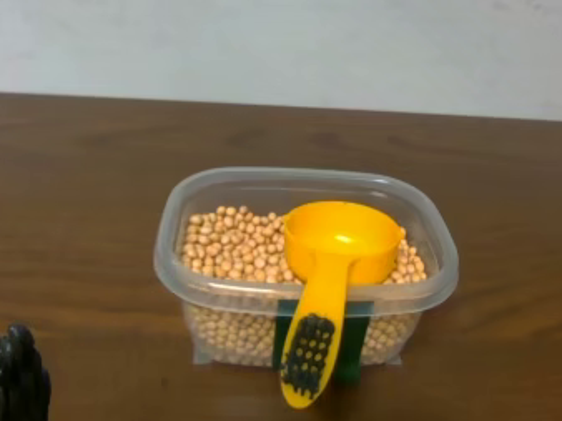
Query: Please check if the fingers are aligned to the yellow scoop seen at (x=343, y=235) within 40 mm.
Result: Nope.
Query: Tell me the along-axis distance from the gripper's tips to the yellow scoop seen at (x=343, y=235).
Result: Approx. 199 mm.
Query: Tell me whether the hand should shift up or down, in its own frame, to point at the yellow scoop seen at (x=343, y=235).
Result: Down.
